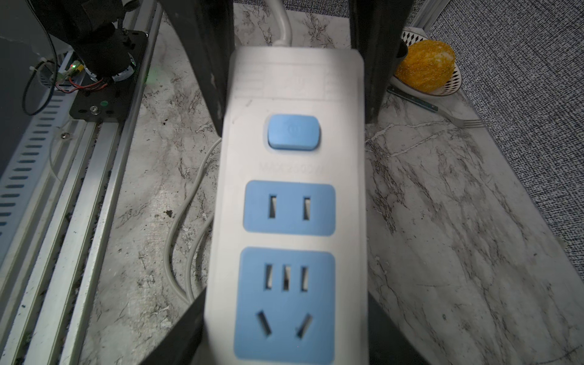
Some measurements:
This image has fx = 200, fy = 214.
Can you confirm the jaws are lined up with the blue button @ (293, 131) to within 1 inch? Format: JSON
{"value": false}
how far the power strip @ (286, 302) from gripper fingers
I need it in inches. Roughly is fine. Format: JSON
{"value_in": 1}
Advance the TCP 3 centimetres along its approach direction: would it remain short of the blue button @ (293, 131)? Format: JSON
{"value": false}
